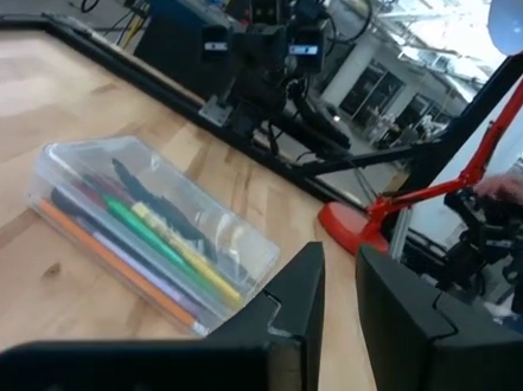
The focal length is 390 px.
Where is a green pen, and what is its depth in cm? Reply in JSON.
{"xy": [119, 211], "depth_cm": 33.1}
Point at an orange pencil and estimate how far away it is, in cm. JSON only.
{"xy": [71, 228], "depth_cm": 28.8}
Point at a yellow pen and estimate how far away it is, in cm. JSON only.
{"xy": [155, 223], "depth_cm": 34.9}
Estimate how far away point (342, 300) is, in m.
0.446
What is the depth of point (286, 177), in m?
0.641
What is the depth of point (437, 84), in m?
3.721
